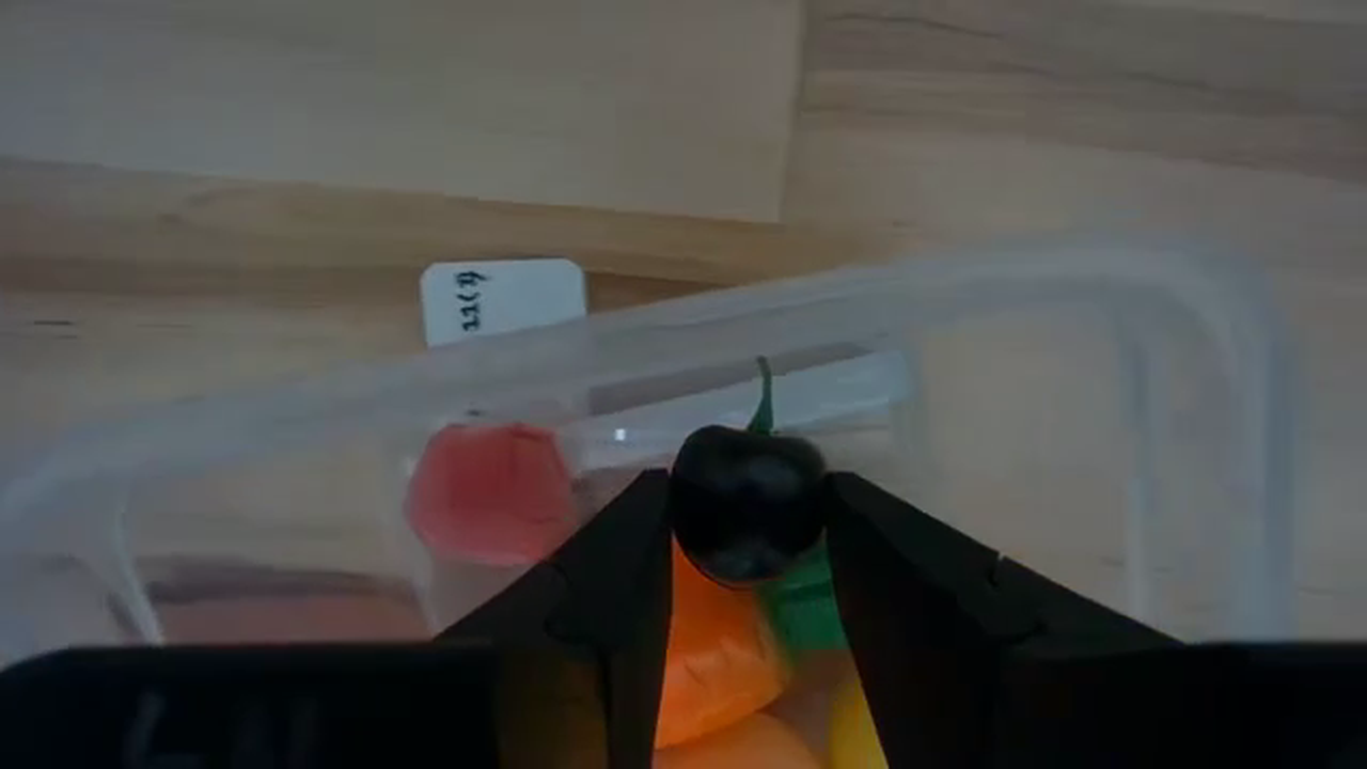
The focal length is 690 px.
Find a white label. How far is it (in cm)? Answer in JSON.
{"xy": [485, 297], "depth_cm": 14.9}
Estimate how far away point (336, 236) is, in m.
0.145
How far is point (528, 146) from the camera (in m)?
0.139
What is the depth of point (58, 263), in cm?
14.8
